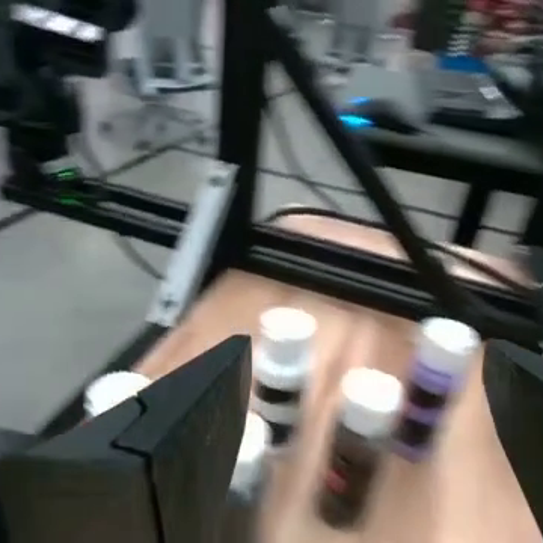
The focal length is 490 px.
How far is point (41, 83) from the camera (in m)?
0.47
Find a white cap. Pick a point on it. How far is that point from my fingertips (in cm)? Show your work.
Where the fingertips would meet: at (372, 358), depth ≈ 10.9 cm
White cap: at (373, 391), depth ≈ 24.1 cm
Ahead = object depth − fingertip depth = 24.1 − 10.9 = 13.2 cm
Right of the fingertips ≈ 1.3 cm
Down from the fingertips ≈ 3.9 cm
Distance = √(ahead² + right² + down²) = √(13.2² + 1.3² + 3.9²) = 13.8 cm
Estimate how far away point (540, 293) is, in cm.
49.4
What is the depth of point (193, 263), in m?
0.42
